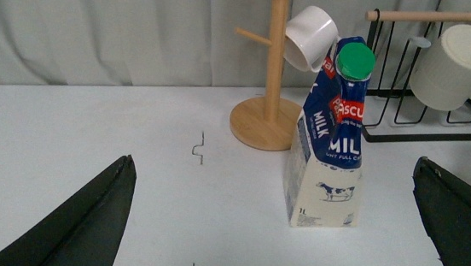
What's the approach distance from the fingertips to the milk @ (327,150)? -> About 15.8 centimetres, forward only.
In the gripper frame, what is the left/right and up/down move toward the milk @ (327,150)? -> The gripper should go 7.2 centimetres to the right and 13.1 centimetres down.
